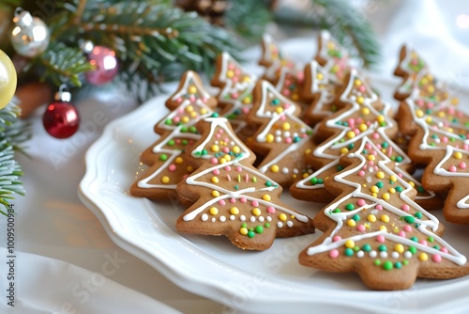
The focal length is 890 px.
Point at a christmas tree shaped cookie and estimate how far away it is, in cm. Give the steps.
Position in the image: (353, 132)
Opposite edges: (313, 199), (385, 103)
Size in the image = sqrt((385 - 313)^2 + (199 - 103)^2) = 120 px
Physical size: about 7.6 cm
Depth = focal length * physical size / size in the image = 890 * 7.6 / 120 = 56.4 cm
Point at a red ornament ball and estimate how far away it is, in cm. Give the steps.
Position in the image: (102, 66)
Opposite edges: (99, 85), (104, 47)
Size in the image = sqrt((104 - 99)^2 + (85 - 47)^2) = 38 px
Physical size: about 2.6 cm
Depth = focal length * physical size / size in the image = 890 * 2.6 / 38 = 60.9 cm
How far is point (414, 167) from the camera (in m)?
0.559
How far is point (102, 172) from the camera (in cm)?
55.8
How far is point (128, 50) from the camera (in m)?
0.652
